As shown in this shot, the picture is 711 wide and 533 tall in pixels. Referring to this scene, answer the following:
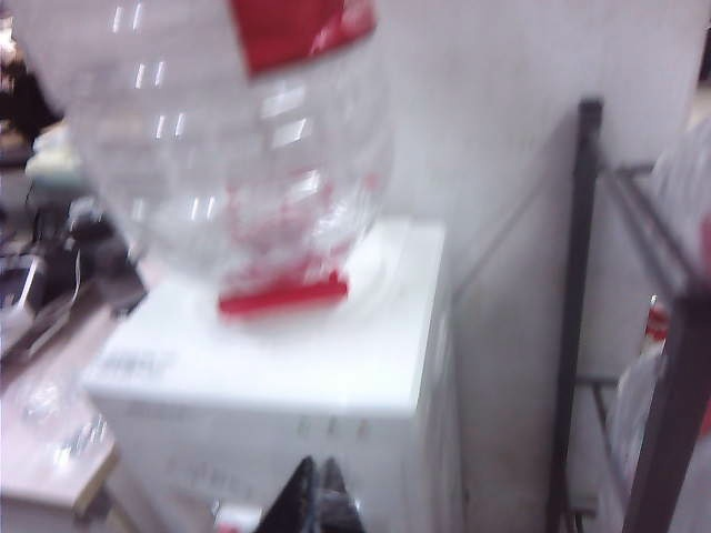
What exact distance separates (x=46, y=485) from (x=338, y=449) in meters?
0.422

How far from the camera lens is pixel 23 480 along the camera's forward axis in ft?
1.996

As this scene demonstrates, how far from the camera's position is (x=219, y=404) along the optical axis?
1.315 ft

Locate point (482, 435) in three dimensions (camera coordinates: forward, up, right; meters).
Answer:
(0.809, -0.273, 0.193)

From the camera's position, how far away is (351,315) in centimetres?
44.8

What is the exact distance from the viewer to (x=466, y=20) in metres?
0.465

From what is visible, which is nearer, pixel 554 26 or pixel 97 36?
pixel 97 36

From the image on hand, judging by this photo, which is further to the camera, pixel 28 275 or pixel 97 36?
pixel 28 275

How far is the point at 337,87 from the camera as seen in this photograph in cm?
32.9

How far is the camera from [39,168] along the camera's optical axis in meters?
1.036

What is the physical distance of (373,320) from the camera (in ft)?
1.451

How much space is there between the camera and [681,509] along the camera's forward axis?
15.09 inches

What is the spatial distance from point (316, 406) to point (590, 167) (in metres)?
0.348

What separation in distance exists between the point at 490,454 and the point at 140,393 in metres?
0.607

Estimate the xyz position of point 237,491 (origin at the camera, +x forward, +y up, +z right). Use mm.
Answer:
(466, -208, -114)

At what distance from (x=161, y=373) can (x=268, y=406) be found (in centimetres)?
10.5

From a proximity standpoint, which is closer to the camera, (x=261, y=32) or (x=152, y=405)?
(x=261, y=32)
